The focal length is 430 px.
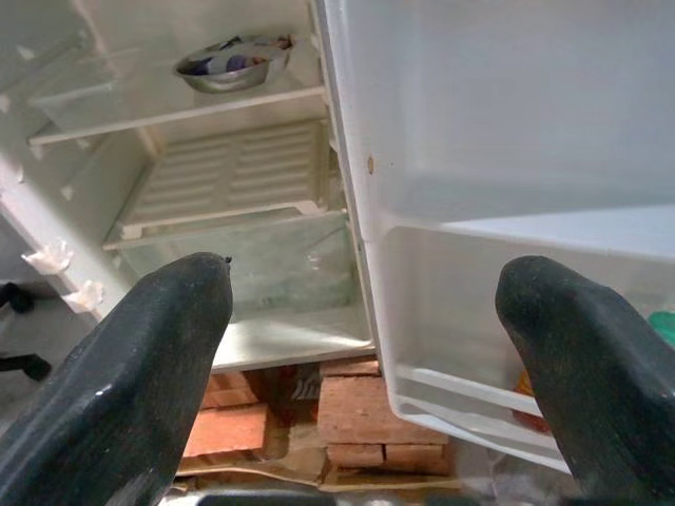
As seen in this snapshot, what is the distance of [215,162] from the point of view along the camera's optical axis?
755 millimetres

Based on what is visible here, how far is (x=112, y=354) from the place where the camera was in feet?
0.198

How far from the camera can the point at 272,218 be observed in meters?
0.638

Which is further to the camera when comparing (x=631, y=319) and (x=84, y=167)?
(x=84, y=167)

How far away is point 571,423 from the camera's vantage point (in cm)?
7.6

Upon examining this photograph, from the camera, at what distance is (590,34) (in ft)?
0.900

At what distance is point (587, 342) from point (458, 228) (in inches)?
11.26

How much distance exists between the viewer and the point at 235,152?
2.534 ft

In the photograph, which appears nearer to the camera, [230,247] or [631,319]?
[631,319]

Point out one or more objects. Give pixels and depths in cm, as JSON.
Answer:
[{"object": "metal bowl", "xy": [230, 65], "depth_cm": 54.2}]

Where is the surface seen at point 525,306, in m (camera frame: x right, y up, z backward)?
(0.039, -0.011, -0.091)

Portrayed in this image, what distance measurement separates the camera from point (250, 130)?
0.823 metres

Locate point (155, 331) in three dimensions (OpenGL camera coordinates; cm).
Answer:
(-2.8, -1.2, -6.5)

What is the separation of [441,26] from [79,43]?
624mm

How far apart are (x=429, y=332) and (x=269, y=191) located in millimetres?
320

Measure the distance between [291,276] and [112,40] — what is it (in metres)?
0.493

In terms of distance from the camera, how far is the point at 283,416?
0.925 meters

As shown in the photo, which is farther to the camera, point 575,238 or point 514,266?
point 575,238
